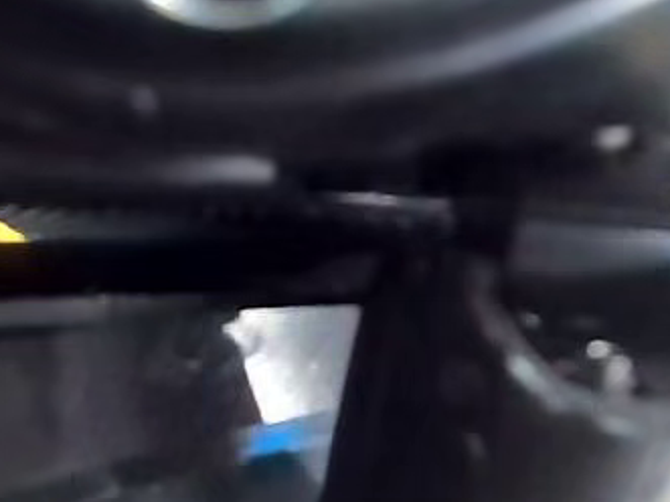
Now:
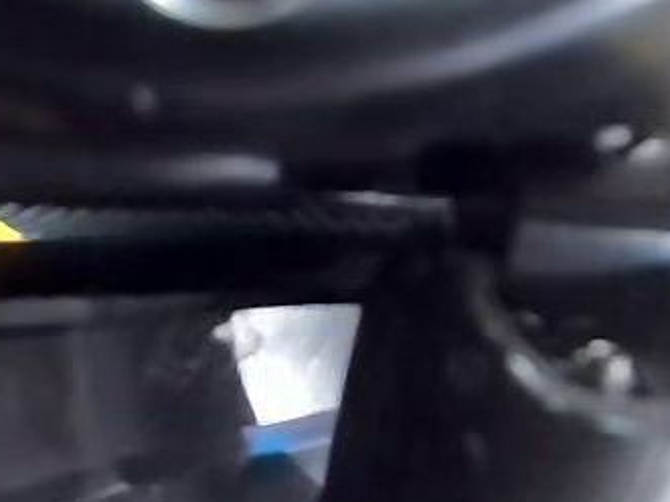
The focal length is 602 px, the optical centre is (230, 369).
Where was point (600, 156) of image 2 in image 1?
on the gripper
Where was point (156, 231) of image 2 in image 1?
on the gripper
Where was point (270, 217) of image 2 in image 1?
on the gripper
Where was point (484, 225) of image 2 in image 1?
on the gripper
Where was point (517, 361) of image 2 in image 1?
on the gripper
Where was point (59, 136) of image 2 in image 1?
on the gripper
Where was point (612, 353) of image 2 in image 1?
on the gripper
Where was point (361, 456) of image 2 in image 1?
on the gripper
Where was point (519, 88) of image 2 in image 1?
on the gripper
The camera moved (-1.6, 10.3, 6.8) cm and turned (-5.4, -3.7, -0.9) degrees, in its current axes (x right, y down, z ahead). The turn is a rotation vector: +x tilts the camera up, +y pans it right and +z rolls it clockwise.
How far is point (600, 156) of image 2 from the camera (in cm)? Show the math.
Match in image 1: it moves with the camera, so can't triangulate
Estimated depth ~ 4.7 cm
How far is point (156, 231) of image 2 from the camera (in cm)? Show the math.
Match in image 1: it moves with the camera, so can't triangulate
Estimated depth ~ 7.3 cm
